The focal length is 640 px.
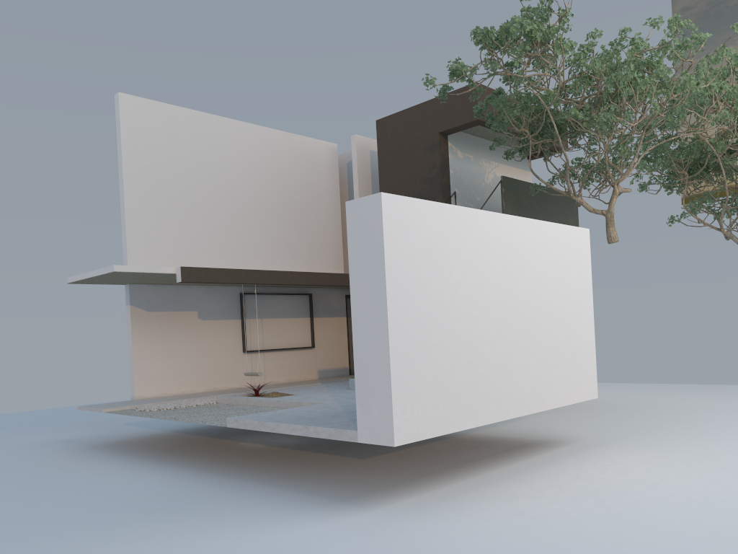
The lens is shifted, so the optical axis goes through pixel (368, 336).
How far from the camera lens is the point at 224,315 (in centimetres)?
1344

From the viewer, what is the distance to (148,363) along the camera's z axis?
40.0 feet

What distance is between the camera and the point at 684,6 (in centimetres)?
2110

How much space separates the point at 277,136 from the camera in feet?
47.9

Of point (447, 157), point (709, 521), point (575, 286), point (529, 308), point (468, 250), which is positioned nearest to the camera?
point (709, 521)

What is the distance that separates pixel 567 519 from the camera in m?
5.53

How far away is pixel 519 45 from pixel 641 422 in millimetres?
6225

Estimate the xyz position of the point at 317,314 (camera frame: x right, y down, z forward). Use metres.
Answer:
(-1.24, -0.54, 15.28)

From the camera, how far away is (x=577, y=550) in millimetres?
4762

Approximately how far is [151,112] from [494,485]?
992cm

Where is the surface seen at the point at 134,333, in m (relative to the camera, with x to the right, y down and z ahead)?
(-4.43, -0.07, 12.03)

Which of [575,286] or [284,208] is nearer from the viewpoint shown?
[575,286]

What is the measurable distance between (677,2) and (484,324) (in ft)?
66.2

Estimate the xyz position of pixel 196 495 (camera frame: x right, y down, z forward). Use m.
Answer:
(-1.92, 1.77, 7.08)

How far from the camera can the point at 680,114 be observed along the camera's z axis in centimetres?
1084

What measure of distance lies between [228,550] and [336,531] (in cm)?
93

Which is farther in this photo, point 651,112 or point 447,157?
point 447,157

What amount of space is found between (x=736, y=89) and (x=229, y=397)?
11.4m

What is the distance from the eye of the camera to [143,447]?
10.7 metres

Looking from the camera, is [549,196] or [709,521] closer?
[709,521]

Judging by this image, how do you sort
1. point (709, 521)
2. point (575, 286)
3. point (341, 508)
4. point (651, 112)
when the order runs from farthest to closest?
point (651, 112) → point (575, 286) → point (341, 508) → point (709, 521)

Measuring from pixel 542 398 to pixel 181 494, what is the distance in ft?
14.4

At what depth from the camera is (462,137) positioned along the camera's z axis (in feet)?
44.9
